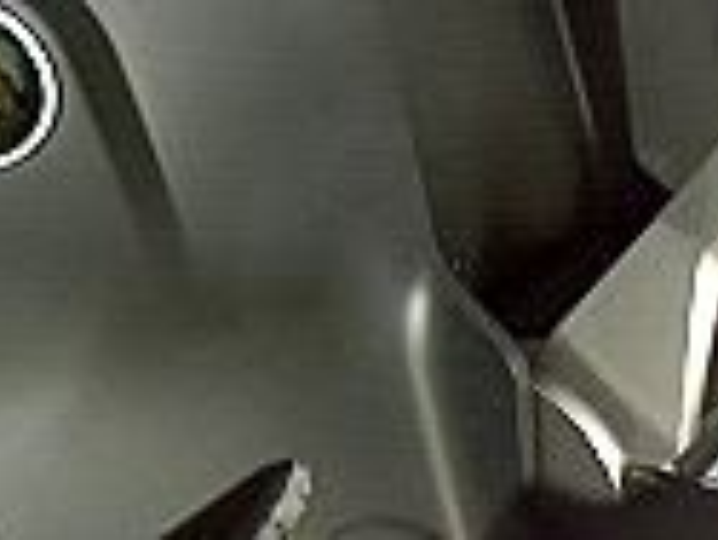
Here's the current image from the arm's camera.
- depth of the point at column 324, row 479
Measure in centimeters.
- The depth is 24.9 cm.
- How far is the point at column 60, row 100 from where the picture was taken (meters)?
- Approximately 0.176 m.
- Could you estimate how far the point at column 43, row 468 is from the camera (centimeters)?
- Depth: 18.3 cm.
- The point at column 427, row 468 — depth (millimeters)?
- 286 mm, roughly.
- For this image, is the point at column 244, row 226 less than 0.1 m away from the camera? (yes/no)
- No.
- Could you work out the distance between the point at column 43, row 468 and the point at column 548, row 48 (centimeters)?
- Roughly 37.7 cm in a straight line.
